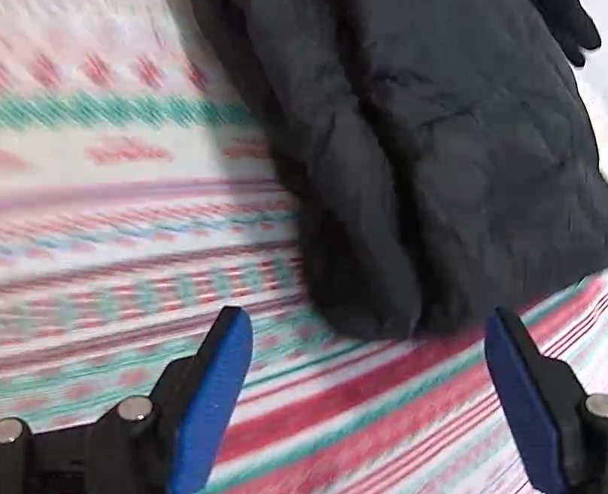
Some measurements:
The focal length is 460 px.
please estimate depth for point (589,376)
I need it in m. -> Roughly 0.308 metres from the viewpoint.
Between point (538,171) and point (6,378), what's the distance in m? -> 0.254 metres
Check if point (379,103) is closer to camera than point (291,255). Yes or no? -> yes
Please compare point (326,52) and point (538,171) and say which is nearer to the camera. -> Point (326,52) is closest.
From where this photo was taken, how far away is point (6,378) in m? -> Approximately 0.120 metres.
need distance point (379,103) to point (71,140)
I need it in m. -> About 0.121 metres, straight-line.
